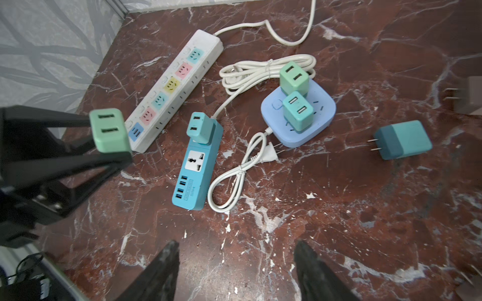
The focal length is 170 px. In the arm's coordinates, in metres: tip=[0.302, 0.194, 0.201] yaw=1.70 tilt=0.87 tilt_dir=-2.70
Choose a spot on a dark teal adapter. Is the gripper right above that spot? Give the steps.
Dark teal adapter: at (402, 139)
Going straight down, the gripper lands at: (274, 228)
Error right in the picture ≈ 0.178 m
Error up in the picture ≈ 0.105 m
Picture right, in the arm's axes = (cos(yaw), sin(yaw)) = (cos(1.70), sin(1.70)) = (-0.129, 0.992)
Picture up, in the arm's axes = (-sin(yaw), cos(yaw)) = (-0.992, -0.129)
Move = error right × picture right + error up × picture up = 0.178 × (-0.129, 0.992) + 0.105 × (-0.992, -0.129) = (-0.127, 0.163) m
Goal = tip + move = (0.302, 0.194) + (-0.127, 0.163) = (0.175, 0.357) m
Distance to move = √((-0.127)² + 0.163²) = 0.207 m
Lined up (within 0.02 m)? 0.207 ≥ 0.02, so no
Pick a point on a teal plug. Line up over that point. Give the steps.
Teal plug: at (199, 127)
Going straight down, the gripper lands at: (274, 228)
Error right in the picture ≈ -0.096 m
Error up in the picture ≈ 0.143 m
Picture right, in the arm's axes = (cos(yaw), sin(yaw)) = (cos(1.70), sin(1.70)) = (-0.129, 0.992)
Picture up, in the arm's axes = (-sin(yaw), cos(yaw)) = (-0.992, -0.129)
Move = error right × picture right + error up × picture up = -0.096 × (-0.129, 0.992) + 0.143 × (-0.992, -0.129) = (-0.129, -0.114) m
Goal = tip + move = (0.302, 0.194) + (-0.129, -0.114) = (0.173, 0.080) m
Distance to move = √((-0.129)² + (-0.114)²) = 0.172 m
Lined up already (within 0.02 m)? 0.172 ≥ 0.02, so no
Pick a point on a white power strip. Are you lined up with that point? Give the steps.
White power strip: at (177, 86)
Going straight down, the gripper lands at: (274, 228)
Error right in the picture ≈ -0.186 m
Error up in the picture ≈ 0.274 m
Picture right, in the arm's axes = (cos(yaw), sin(yaw)) = (cos(1.70), sin(1.70)) = (-0.129, 0.992)
Picture up, in the arm's axes = (-sin(yaw), cos(yaw)) = (-0.992, -0.129)
Move = error right × picture right + error up × picture up = -0.186 × (-0.129, 0.992) + 0.274 × (-0.992, -0.129) = (-0.248, -0.220) m
Goal = tip + move = (0.302, 0.194) + (-0.248, -0.220) = (0.054, -0.026) m
Distance to move = √((-0.248)² + (-0.220)²) = 0.332 m
Lined up (within 0.02 m)? 0.332 ≥ 0.02, so no
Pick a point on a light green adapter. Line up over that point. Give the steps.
Light green adapter: at (293, 78)
Going straight down, the gripper lands at: (274, 228)
Error right in the picture ≈ 0.052 m
Error up in the picture ≈ 0.191 m
Picture right, in the arm's axes = (cos(yaw), sin(yaw)) = (cos(1.70), sin(1.70)) = (-0.129, 0.992)
Picture up, in the arm's axes = (-sin(yaw), cos(yaw)) = (-0.992, -0.129)
Move = error right × picture right + error up × picture up = 0.052 × (-0.129, 0.992) + 0.191 × (-0.992, -0.129) = (-0.196, 0.027) m
Goal = tip + move = (0.302, 0.194) + (-0.196, 0.027) = (0.106, 0.221) m
Distance to move = √((-0.196)² + 0.027²) = 0.198 m
Lined up already (within 0.02 m)? 0.198 ≥ 0.02, so no
